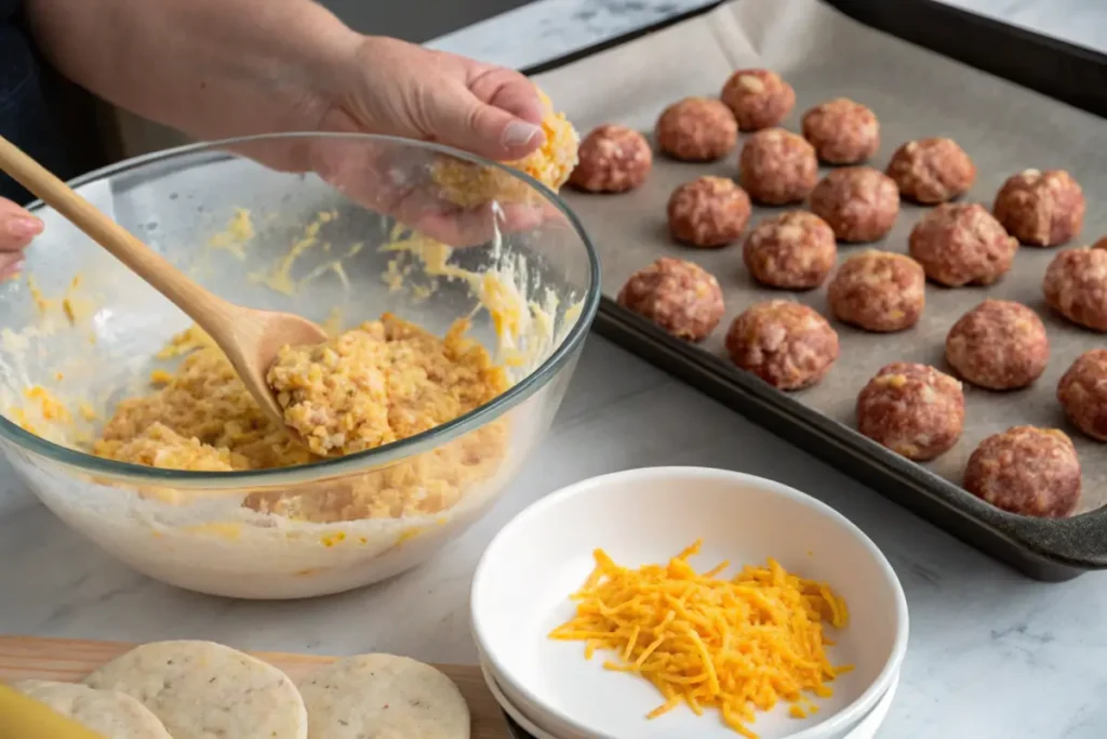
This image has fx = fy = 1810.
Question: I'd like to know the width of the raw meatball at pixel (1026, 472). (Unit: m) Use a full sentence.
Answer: The real width of the raw meatball at pixel (1026, 472) is roughly 0.040 m.

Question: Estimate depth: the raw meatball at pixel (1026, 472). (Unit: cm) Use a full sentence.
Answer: From the lens, the raw meatball at pixel (1026, 472) is about 64.4 cm away.

